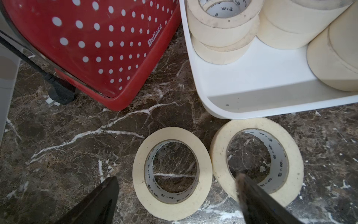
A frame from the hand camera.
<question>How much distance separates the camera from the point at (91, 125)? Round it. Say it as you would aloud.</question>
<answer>Twenty-five centimetres</answer>
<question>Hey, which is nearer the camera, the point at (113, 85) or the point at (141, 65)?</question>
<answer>The point at (113, 85)</answer>
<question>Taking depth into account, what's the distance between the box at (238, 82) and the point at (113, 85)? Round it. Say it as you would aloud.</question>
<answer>Twenty-two centimetres</answer>
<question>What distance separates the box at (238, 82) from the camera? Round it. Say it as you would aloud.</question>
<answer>Twenty-four centimetres</answer>
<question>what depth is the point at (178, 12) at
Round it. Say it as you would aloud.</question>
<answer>Twenty-five centimetres</answer>
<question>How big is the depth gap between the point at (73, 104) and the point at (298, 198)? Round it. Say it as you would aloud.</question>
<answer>Eight centimetres</answer>
